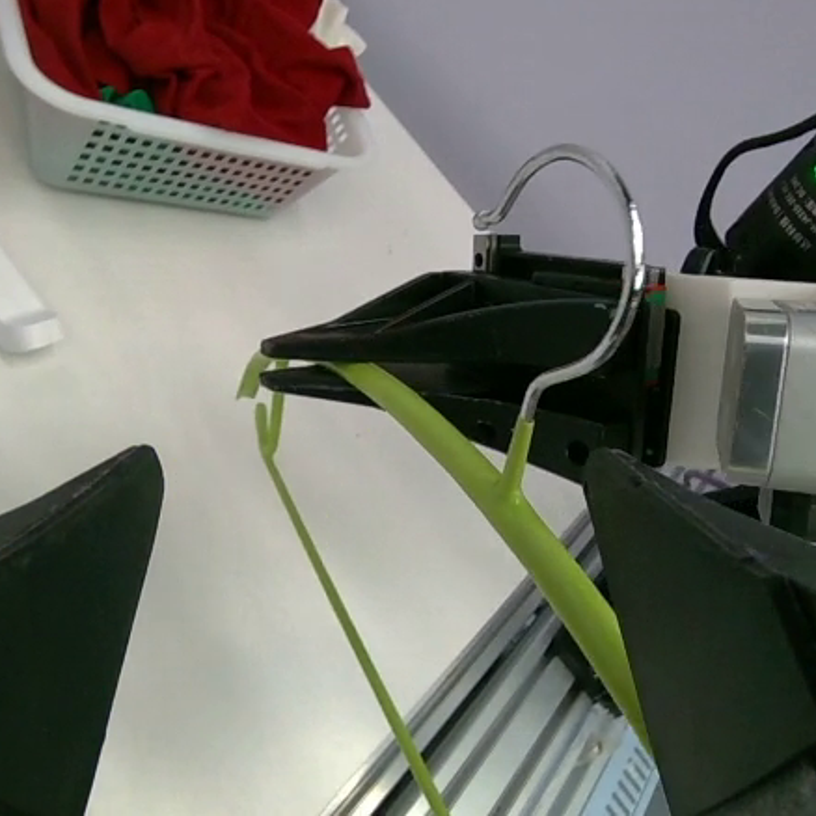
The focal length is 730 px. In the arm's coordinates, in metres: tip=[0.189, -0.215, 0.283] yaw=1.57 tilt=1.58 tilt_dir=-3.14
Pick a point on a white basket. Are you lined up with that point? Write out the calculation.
White basket: at (94, 146)
Spot straight below the gripper: (57, 755)
Offset right in the image: about -0.091 m (measured parallel to the ground, though from here the point appears right of the landing spot)
Offset up in the image: about 0.328 m
Image right, in the arm's axes = (cos(yaw), sin(yaw)) = (cos(1.57), sin(1.57)) = (0.001, 1.000)
Image up, in the arm's axes = (-sin(yaw), cos(yaw)) = (-1.000, 0.001)
Move = offset right * image right + offset up * image up = -0.091 * (0.001, 1.000) + 0.328 * (-1.000, 0.001) = (-0.328, -0.091) m
Goal = tip + move = (0.189, -0.215) + (-0.328, -0.091) = (-0.139, -0.306) m
Distance to move = sqrt((-0.328)^2 + (-0.091)^2) = 0.340 m
Lined up (within 0.02 m)? 0.340 >= 0.02, so no
